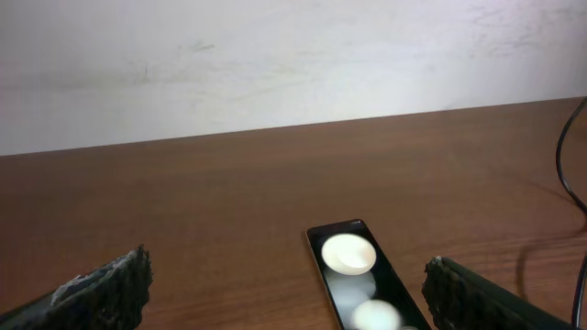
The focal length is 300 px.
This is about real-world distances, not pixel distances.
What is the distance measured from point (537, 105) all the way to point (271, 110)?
1.984 ft

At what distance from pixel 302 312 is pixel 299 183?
0.207 m

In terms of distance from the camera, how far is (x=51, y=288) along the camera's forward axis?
299mm

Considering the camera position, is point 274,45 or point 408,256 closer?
point 408,256

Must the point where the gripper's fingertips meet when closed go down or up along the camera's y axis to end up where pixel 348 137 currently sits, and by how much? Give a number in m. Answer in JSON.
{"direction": "up", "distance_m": 0.089}

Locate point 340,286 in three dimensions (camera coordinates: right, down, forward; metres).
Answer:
(0.044, 0.113, 0.279)

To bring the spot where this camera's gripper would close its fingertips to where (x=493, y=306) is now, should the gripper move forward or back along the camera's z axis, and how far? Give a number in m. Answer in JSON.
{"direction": "back", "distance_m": 0.027}

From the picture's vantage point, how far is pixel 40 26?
1.577ft

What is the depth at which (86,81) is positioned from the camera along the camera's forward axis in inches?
20.82

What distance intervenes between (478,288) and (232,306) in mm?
244

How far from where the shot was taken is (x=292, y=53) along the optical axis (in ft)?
1.842

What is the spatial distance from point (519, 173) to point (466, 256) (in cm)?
21.9

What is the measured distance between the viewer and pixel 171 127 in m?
0.595

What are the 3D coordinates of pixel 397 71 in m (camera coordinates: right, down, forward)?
(0.213, -0.193, 0.610)

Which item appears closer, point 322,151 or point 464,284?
point 464,284

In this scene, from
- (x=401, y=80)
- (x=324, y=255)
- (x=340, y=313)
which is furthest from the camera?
(x=401, y=80)

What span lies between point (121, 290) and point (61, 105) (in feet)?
2.019

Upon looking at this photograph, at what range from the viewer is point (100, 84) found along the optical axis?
536 millimetres

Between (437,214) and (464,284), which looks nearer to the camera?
(464,284)

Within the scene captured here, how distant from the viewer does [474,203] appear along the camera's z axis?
1.264 feet

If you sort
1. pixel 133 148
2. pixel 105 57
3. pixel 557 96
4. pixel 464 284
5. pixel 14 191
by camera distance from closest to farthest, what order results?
1. pixel 464 284
2. pixel 14 191
3. pixel 105 57
4. pixel 133 148
5. pixel 557 96

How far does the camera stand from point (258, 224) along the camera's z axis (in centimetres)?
36.9

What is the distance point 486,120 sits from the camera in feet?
2.004

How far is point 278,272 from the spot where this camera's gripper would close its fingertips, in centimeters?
22.2

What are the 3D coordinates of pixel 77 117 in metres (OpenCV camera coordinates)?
(-0.409, -0.091, 0.556)

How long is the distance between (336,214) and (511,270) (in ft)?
0.618

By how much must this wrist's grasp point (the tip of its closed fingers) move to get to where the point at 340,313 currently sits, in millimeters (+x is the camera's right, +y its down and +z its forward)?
(41, 94, 160)
